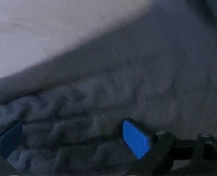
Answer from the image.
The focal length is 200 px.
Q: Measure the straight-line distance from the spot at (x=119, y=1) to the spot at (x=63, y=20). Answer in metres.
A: 0.062 m.
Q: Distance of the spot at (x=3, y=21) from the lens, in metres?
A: 0.209 m.
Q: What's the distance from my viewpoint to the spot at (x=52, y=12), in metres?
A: 0.199 m.
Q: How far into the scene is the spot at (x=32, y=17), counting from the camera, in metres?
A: 0.202 m.
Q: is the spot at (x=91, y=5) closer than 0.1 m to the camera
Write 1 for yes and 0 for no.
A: 0
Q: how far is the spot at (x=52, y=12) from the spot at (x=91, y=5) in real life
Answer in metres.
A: 0.043 m.
